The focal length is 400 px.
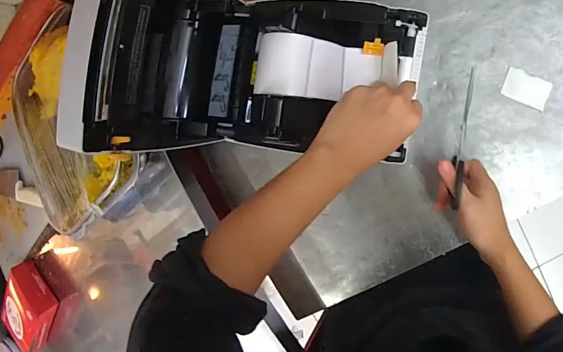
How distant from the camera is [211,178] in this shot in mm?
561

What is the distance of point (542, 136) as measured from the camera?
0.414m

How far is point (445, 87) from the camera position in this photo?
0.454 meters

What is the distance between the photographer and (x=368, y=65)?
0.407 m

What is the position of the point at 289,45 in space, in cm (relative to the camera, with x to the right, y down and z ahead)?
(0.2, -13.4, 39.3)

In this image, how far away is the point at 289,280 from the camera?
53.8 cm

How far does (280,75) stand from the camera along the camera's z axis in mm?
395

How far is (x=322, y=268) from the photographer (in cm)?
52.8

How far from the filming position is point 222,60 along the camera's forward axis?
0.469 m

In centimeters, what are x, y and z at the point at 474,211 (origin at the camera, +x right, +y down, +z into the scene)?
(18.1, 3.1, 34.1)

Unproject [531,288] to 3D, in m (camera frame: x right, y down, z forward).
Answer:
(0.233, 0.105, 0.308)

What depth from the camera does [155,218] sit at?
2249 mm
